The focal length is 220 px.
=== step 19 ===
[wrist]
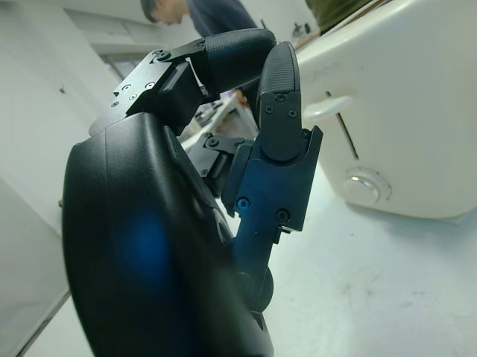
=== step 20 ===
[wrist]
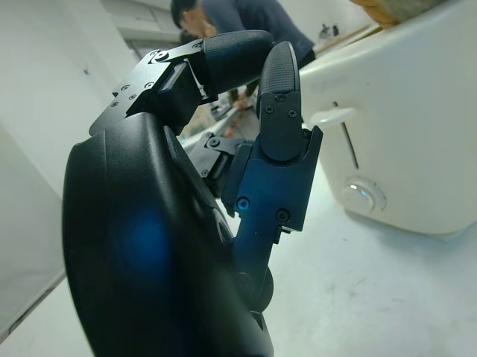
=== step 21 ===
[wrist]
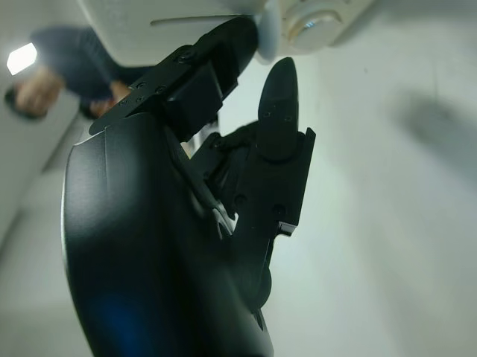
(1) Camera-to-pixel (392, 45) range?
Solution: Looks like 11.1 centimeters.
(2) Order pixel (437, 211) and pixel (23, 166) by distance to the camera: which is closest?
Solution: Pixel (437, 211) is nearer.
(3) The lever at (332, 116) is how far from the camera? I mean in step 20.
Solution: 17.4 centimeters.
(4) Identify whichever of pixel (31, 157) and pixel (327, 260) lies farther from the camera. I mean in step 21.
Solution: Pixel (31, 157) is deeper.
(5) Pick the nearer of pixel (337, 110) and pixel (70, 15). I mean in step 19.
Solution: Pixel (337, 110).
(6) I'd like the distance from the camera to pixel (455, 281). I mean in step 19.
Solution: It's roughly 14.6 centimeters from the lens.
